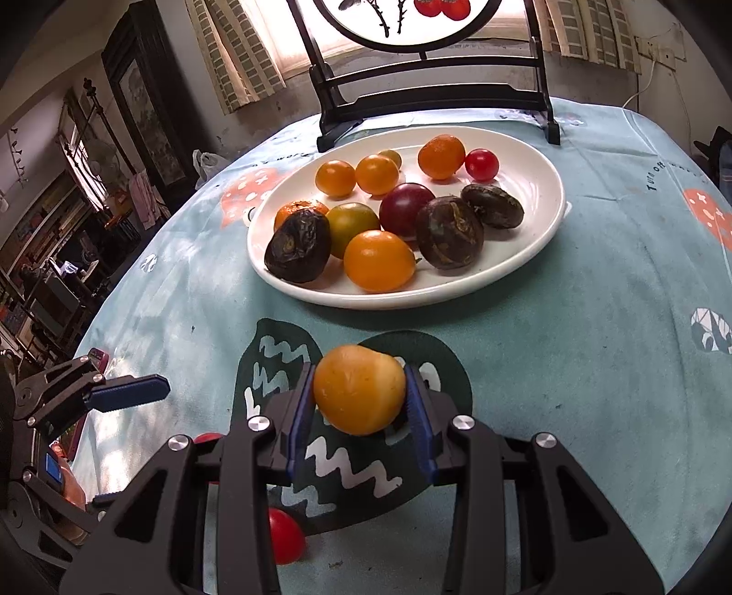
(1) In this picture, how far from the camera is the spot at (234, 456), in centimeters?
Solution: 6.2 centimeters.
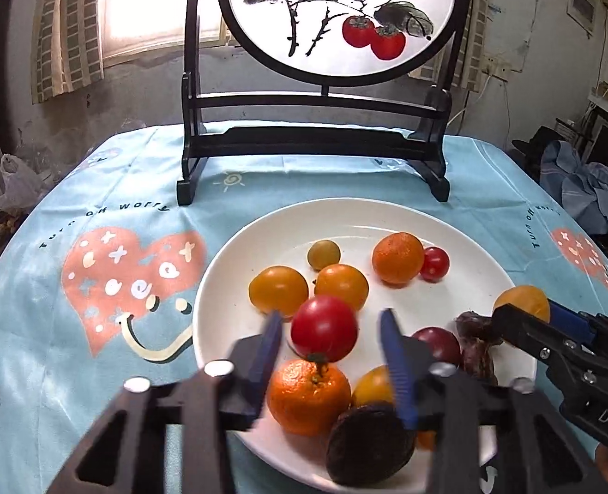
(2) In this picture, how far from the camera is the spot at (232, 362), in centimeters?
Solution: 8.1 centimeters.
